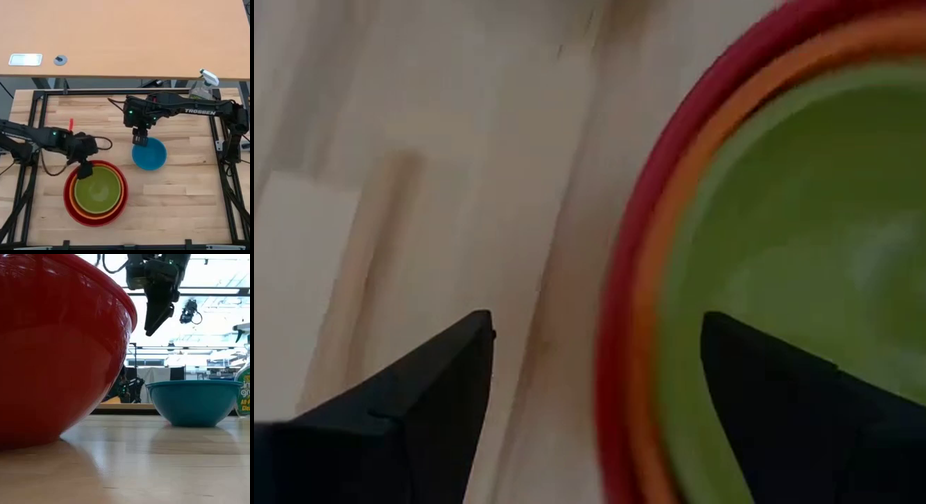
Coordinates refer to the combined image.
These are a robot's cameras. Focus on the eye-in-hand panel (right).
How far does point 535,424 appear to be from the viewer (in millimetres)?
216

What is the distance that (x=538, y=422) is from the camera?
216 mm

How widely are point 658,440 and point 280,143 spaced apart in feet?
0.690

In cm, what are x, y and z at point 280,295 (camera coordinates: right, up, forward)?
(-14.2, -2.0, 19.9)

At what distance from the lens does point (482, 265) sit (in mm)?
218

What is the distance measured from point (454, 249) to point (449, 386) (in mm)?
153

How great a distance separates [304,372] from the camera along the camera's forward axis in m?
0.198

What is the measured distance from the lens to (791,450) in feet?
0.245

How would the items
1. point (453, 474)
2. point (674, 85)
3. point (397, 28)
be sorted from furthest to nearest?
1. point (674, 85)
2. point (397, 28)
3. point (453, 474)

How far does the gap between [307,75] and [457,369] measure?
20.5 centimetres

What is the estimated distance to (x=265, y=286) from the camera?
19.8cm

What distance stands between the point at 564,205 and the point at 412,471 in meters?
0.179

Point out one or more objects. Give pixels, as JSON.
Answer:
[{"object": "green bowl", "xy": [844, 266]}]

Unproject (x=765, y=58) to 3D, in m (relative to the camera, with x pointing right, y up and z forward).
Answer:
(0.055, 0.061, 0.145)

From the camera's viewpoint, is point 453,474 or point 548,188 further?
point 548,188

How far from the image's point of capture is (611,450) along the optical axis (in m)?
0.124

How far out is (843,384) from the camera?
72 millimetres
